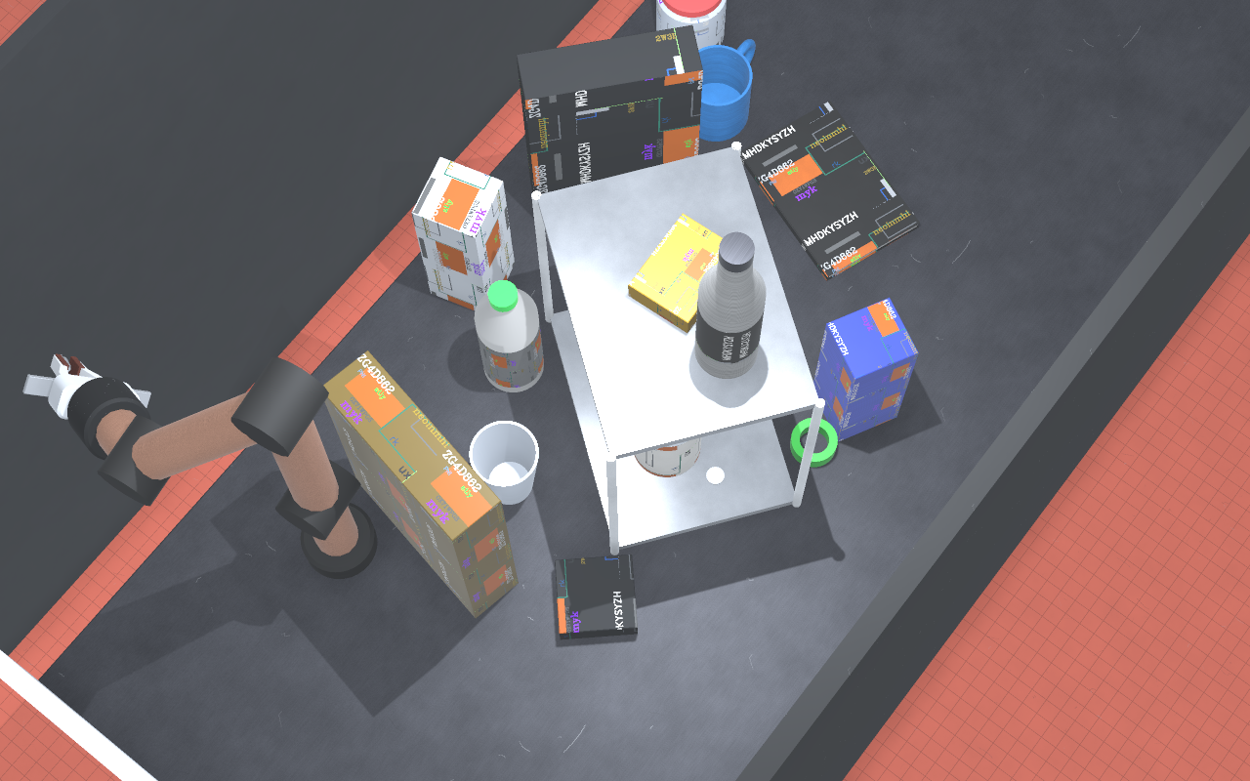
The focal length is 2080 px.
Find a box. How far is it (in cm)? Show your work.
Position in the image: (463, 232)
Opposite edges: (418, 239), (509, 226)
Size in pixels = sqrt((509 - 418)^2 + (239 - 226)^2) = 92 px
Actual size: about 10.1 cm
Distance = focal length * actual size / size in pixels = 2080 * 10.1 / 92 = 228.3 cm
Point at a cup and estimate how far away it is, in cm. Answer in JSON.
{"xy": [506, 460], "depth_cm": 224.8}
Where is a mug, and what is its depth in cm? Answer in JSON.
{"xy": [726, 90], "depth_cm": 240.9}
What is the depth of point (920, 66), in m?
2.423
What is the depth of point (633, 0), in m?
3.386
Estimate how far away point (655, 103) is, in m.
2.143
